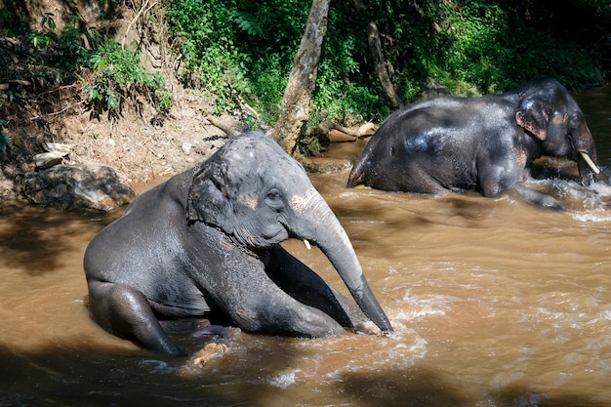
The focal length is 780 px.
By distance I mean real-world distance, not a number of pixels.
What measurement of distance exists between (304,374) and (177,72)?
23.1ft

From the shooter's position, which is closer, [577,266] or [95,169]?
[577,266]

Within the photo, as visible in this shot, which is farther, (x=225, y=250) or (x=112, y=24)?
(x=112, y=24)

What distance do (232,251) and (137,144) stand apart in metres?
4.85

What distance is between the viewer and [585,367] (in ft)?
16.0

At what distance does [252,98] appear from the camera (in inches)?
443

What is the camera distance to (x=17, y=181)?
28.2 ft

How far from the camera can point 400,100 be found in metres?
12.8

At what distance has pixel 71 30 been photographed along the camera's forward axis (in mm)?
9805

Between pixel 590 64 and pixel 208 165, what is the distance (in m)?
13.2

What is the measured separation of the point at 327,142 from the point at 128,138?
9.68 ft

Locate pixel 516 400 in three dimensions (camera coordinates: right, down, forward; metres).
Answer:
(1.22, 1.14, 4.49)

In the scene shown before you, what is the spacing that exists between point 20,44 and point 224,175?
5690 mm

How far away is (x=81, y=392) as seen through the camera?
4559 mm

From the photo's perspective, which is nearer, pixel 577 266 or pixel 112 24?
pixel 577 266

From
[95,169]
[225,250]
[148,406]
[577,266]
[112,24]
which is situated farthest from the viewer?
[112,24]

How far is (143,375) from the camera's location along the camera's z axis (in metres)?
4.79

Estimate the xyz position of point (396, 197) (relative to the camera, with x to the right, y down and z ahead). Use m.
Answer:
(1.09, -0.07, 9.26)

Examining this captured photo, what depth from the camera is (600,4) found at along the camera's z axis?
55.6 feet

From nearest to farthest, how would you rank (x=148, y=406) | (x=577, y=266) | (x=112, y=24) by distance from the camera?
1. (x=148, y=406)
2. (x=577, y=266)
3. (x=112, y=24)

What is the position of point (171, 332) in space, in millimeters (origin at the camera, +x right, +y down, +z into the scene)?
(-954, 916, 5535)

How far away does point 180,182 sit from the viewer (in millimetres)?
5531

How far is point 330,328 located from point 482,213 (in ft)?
12.3
